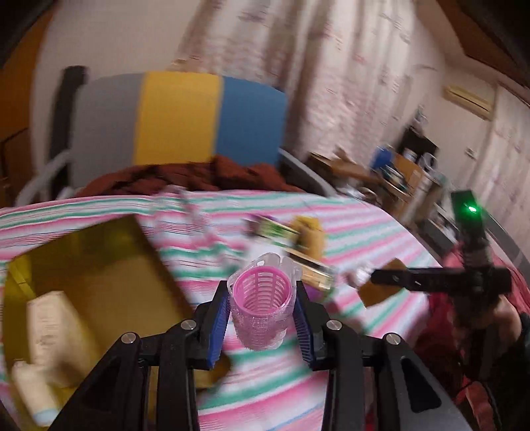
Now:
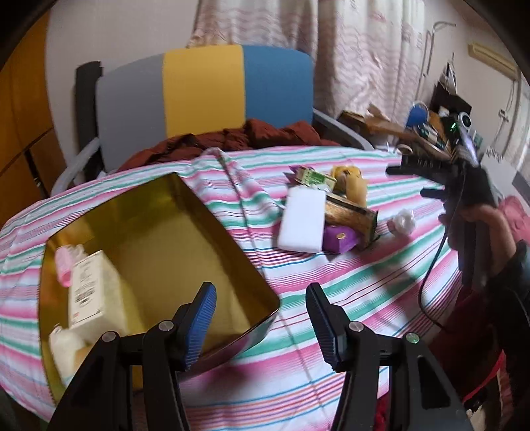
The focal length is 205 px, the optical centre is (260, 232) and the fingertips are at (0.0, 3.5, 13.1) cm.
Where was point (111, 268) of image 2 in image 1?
[72, 311]
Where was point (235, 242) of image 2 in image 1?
[188, 294]
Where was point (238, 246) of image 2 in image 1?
[192, 299]
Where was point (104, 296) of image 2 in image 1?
[66, 343]
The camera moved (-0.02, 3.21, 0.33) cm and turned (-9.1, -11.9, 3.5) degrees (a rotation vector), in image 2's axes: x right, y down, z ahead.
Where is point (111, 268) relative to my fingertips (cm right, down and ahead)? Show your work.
Same point in image 1: (72, 311)
Lens distortion: too large to triangulate
Depth by eye ≈ 20.7 cm
Right of the camera ≈ -19.0 cm
Down from the camera ≈ 4.6 cm
From the fingertips = (right, down, depth) - fingertips = (-19.0, 4.6, 20.7) - (0.0, 3.5, 13.1) = (-19.0, 1.1, 7.6) cm
Between the fingers? no
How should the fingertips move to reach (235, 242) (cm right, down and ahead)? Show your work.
Same point in image 1: (188, 294)
Lens distortion: too large to triangulate
Depth by eye ≈ 21.1 cm
Right of the camera = (x - centre x) · depth / focal length = (235 - 260) · 21.1 / 205 = -2.6 cm
Down from the camera = (y - centre y) · depth / focal length = (242 - 232) · 21.1 / 205 = 1.0 cm
From the fingertips = (right, down, depth) - fingertips = (-2.6, 1.0, 21.1) - (0.0, 3.5, 13.1) = (-2.6, -2.5, 8.0) cm
Between the fingers? no
